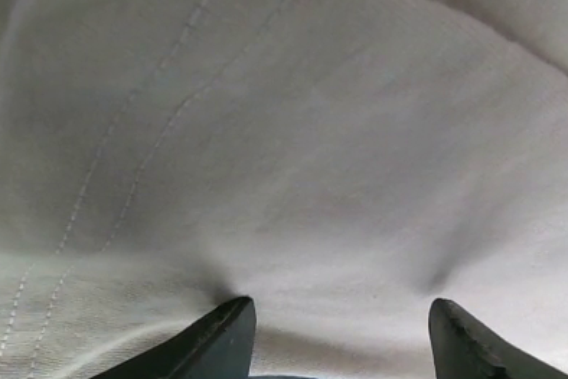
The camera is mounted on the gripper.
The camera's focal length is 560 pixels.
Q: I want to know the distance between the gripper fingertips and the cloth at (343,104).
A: Distance is 6.9 cm.
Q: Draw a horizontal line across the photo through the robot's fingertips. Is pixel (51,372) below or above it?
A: Pixel (51,372) appears below the robot's fingertips in the photo.
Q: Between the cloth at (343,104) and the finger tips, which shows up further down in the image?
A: The finger tips are further down in the image.
